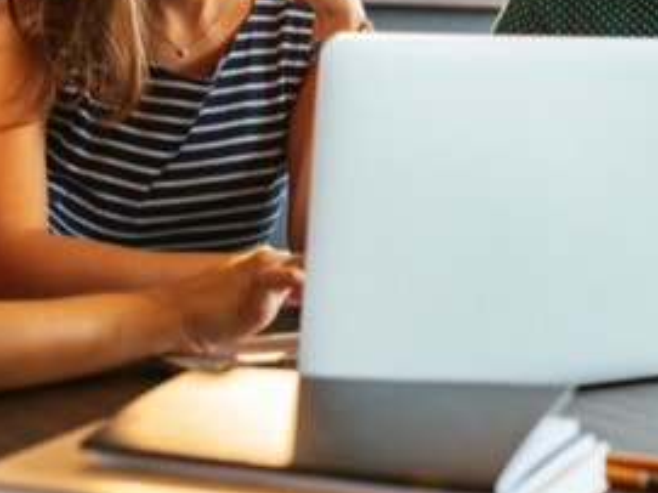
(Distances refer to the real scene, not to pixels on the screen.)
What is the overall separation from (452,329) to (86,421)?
9.3 inches

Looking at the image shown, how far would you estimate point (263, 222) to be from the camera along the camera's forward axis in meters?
1.88

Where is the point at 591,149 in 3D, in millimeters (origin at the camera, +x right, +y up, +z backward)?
(170, 63, -1112)

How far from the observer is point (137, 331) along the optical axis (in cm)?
117

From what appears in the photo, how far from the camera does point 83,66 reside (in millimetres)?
1719

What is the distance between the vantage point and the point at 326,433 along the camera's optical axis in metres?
0.87

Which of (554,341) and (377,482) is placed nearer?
(377,482)

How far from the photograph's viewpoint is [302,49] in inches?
73.6

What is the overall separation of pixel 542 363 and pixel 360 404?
0.25 meters

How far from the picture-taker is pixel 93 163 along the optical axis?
179 cm

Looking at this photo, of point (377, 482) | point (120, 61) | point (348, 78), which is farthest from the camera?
point (120, 61)

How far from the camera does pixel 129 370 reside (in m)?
1.22

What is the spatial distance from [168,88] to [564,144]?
770 millimetres

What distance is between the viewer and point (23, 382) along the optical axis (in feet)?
3.74

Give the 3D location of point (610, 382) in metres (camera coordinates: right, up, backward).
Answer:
(0.19, -0.09, -1.19)

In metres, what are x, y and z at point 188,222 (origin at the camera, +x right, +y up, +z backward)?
(-0.15, 0.03, -1.80)

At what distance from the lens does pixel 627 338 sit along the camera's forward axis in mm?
1175

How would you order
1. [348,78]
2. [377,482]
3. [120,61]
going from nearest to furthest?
[377,482] < [348,78] < [120,61]

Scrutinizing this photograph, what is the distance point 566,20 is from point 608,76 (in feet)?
3.34

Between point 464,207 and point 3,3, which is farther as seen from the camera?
point 3,3

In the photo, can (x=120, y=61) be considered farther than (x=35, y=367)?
Yes

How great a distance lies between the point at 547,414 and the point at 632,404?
28 cm

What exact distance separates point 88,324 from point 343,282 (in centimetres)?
19
